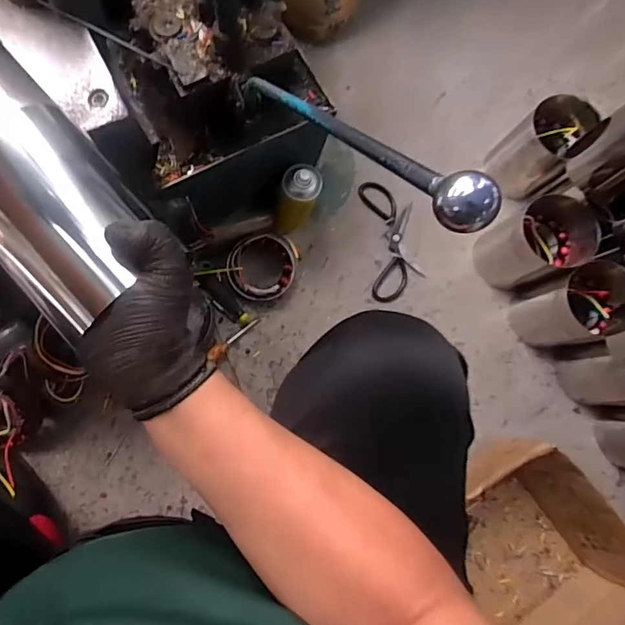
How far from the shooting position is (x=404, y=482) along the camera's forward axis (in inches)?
17.17

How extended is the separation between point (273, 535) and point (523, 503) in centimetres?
68.3

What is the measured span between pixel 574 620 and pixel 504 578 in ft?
0.330

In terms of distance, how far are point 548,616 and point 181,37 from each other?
99.2cm

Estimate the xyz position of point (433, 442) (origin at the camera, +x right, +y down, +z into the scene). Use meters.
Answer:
(0.094, 0.107, 0.441)

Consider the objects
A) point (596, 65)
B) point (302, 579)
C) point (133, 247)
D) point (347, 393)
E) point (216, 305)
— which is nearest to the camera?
point (133, 247)

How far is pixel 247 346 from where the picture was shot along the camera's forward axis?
881 millimetres

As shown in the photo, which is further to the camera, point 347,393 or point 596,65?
point 596,65

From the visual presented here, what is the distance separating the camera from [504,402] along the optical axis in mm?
937

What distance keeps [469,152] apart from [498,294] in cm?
28.2

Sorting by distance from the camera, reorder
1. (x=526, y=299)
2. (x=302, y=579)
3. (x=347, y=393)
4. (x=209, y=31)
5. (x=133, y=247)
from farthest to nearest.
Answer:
(x=526, y=299) > (x=209, y=31) > (x=347, y=393) > (x=302, y=579) > (x=133, y=247)

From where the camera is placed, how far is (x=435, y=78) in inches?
40.99

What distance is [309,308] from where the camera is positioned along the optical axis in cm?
91.7

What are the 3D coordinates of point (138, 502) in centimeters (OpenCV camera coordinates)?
(-29.2, 31.1, 79.4)

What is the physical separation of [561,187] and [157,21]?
71.2cm

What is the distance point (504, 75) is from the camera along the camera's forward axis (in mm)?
1056

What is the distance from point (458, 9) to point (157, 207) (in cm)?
82.3

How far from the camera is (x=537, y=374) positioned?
97.4 cm

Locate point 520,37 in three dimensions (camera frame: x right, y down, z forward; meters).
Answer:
(0.412, -0.569, 1.090)

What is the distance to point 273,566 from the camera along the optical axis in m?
0.348

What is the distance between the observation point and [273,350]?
890mm

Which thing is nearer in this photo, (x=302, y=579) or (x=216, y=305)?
(x=302, y=579)

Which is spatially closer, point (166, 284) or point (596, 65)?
point (166, 284)
